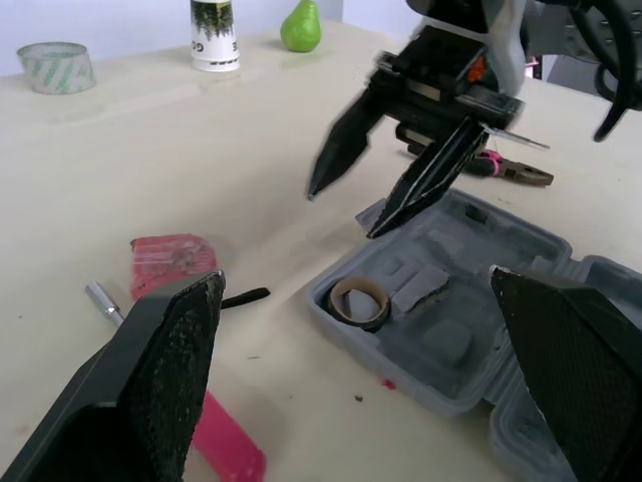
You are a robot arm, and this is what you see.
The real width of the tape roll at (362, 285) is roughly 0.039 meters.
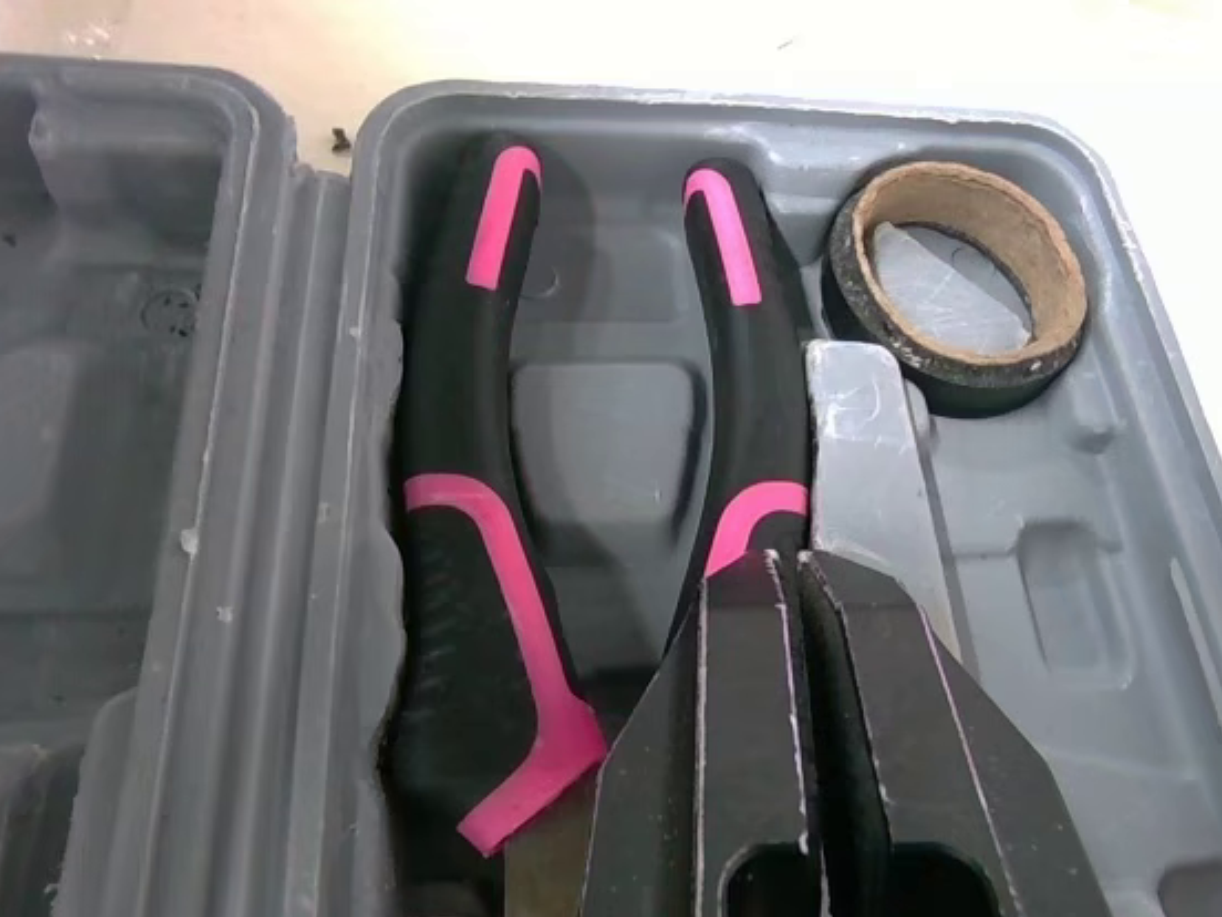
The real width of the dark tape roll is roughly 0.041 meters.
